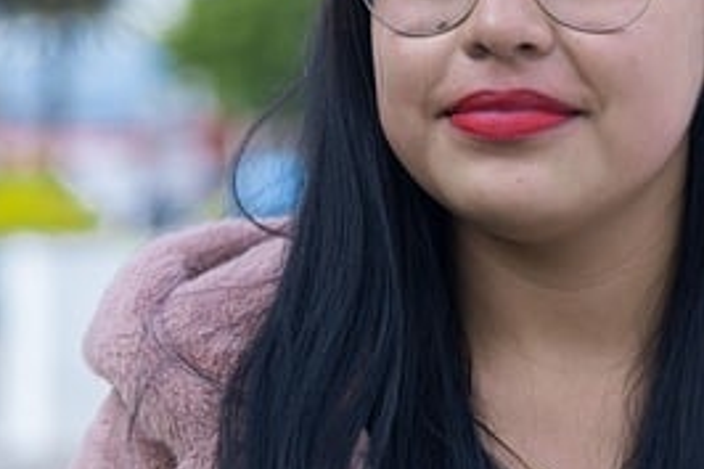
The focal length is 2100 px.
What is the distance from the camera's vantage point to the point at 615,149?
7.48 ft

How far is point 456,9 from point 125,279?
52 centimetres

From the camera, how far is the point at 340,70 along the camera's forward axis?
2533 mm

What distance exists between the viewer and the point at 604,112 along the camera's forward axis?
2262mm

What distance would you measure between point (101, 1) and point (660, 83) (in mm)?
66150

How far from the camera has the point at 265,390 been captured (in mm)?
2381

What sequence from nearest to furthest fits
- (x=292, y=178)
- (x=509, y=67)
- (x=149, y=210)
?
(x=509, y=67)
(x=292, y=178)
(x=149, y=210)

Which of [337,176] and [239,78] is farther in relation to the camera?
[239,78]

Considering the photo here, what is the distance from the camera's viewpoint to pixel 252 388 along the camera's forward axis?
2.38 m

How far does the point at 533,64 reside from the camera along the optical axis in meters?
2.23

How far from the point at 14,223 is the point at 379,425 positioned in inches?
1141

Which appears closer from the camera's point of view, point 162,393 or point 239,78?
point 162,393

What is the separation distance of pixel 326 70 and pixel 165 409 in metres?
0.47

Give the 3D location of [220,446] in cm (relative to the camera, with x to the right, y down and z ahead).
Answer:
(-14, 23, 234)

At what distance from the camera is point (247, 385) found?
2.38m

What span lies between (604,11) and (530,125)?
0.15 m

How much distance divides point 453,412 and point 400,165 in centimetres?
31

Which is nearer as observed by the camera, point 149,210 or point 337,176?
point 337,176

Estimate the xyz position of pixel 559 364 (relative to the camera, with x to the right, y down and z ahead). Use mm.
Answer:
(249, 156, 2517)

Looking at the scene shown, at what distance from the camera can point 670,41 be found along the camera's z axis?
2287mm

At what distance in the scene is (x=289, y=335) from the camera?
243cm

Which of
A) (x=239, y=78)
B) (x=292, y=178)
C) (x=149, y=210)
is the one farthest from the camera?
(x=239, y=78)

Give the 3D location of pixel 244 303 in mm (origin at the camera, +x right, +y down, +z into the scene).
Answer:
(-125, 80, 2477)
